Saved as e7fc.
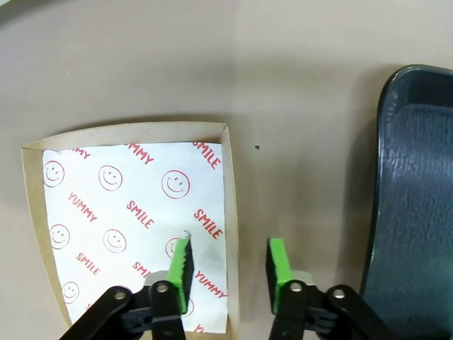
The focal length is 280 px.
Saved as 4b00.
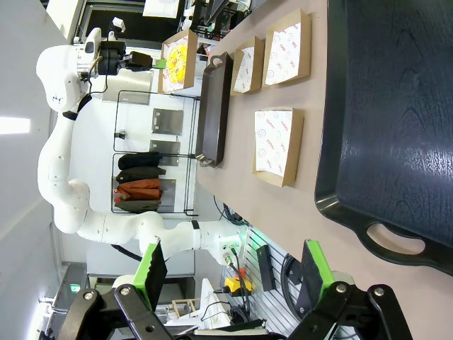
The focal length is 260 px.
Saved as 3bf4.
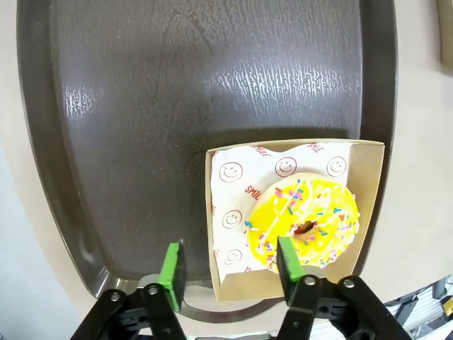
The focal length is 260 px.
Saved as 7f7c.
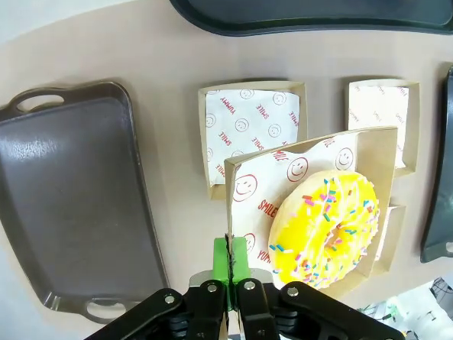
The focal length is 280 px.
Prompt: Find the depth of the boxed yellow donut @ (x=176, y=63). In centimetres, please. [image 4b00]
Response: Seen from the camera, the boxed yellow donut @ (x=176, y=63) lies at a depth of 55.6 cm.

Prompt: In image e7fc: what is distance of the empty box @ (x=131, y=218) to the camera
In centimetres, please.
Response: Relative to the camera, the empty box @ (x=131, y=218) sits at a depth of 17.2 cm.

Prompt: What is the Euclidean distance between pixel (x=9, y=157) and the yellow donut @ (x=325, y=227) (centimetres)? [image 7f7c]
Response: The 3D distance between pixel (x=9, y=157) and the yellow donut @ (x=325, y=227) comes to 45.0 cm.

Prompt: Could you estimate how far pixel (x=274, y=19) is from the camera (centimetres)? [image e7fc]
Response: The depth of pixel (x=274, y=19) is 14.4 cm.

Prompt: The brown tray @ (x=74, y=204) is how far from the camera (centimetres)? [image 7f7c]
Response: The brown tray @ (x=74, y=204) appears at a camera distance of 37.6 cm.

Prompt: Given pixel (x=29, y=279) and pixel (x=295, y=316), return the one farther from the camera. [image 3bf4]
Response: Of pixel (x=29, y=279) and pixel (x=295, y=316), the one sitting further away is pixel (x=29, y=279).

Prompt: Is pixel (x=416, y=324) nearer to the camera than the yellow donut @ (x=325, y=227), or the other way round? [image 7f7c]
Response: For the yellow donut @ (x=325, y=227) versus pixel (x=416, y=324), closer to the camera is the yellow donut @ (x=325, y=227).

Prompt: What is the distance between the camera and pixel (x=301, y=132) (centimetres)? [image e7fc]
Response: The camera's distance to pixel (x=301, y=132) comes out to 15.4 cm.

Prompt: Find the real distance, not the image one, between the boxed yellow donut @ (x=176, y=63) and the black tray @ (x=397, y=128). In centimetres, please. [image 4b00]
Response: The boxed yellow donut @ (x=176, y=63) and the black tray @ (x=397, y=128) are 48.6 cm apart.

